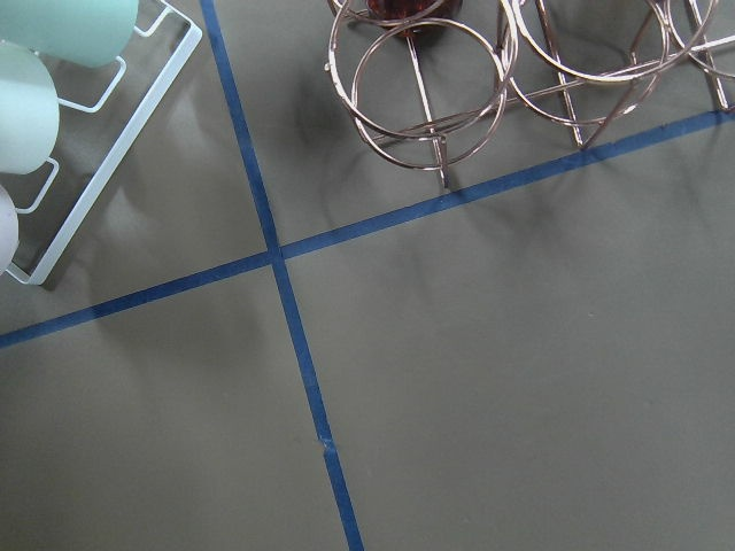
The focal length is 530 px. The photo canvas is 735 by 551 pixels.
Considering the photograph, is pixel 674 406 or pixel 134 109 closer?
pixel 674 406

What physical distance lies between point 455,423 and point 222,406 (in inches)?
6.43

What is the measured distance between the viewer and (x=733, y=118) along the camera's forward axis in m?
0.330

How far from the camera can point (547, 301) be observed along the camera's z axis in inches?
13.58

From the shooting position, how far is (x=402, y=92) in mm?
365

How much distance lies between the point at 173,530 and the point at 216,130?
29.0cm

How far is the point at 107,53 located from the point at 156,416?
0.243 m

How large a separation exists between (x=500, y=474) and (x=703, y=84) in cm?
27.9

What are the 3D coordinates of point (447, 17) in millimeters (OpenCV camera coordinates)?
(53, -173, 354)

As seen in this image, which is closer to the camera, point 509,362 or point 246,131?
point 509,362

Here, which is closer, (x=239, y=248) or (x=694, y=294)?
(x=694, y=294)

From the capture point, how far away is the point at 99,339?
397 mm

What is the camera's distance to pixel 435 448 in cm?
35.4

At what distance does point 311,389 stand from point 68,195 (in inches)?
9.30

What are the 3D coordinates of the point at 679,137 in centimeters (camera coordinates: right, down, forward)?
(19.6, -8.9, 33.5)

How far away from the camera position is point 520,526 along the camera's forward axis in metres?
0.343

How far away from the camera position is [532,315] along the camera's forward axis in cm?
34.6

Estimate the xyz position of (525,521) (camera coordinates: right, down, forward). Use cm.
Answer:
(10.1, 15.6, 34.3)

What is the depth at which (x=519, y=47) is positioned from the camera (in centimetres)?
35.3

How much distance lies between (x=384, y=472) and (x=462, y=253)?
6.14 inches

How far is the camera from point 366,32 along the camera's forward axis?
0.370m
